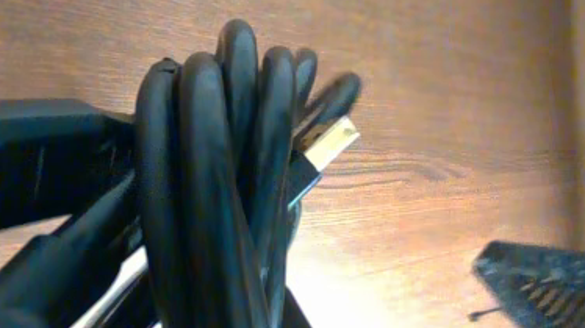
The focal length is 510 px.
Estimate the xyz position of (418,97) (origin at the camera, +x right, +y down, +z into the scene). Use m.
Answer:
(0.117, -0.063, 0.487)

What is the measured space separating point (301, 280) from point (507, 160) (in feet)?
1.19

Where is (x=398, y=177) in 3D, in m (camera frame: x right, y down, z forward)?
(0.093, 0.011, 0.464)

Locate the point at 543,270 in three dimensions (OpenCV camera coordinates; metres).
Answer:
(0.094, 0.040, 0.202)

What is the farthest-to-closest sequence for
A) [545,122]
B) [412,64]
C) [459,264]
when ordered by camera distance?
[545,122] → [459,264] → [412,64]

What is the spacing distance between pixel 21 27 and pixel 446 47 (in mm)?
413

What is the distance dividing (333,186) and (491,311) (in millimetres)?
307

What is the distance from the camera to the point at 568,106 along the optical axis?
0.78 meters

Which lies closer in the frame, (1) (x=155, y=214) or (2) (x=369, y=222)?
(1) (x=155, y=214)

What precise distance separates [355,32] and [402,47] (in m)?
0.07

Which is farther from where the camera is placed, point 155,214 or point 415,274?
point 415,274

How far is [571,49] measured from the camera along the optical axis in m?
0.79

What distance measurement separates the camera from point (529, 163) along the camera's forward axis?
0.67 m

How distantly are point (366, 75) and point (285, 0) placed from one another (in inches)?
4.14

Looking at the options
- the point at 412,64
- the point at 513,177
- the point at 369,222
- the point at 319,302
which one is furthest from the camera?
the point at 513,177

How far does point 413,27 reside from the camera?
0.48 metres

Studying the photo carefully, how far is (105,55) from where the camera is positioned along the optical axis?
26.8 cm

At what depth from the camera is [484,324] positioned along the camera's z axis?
583 millimetres

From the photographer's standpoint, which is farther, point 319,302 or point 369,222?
point 369,222

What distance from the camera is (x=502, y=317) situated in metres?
0.61

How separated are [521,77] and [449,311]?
31.6 cm

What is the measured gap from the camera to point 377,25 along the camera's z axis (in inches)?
17.45

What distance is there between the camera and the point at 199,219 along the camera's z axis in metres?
0.07
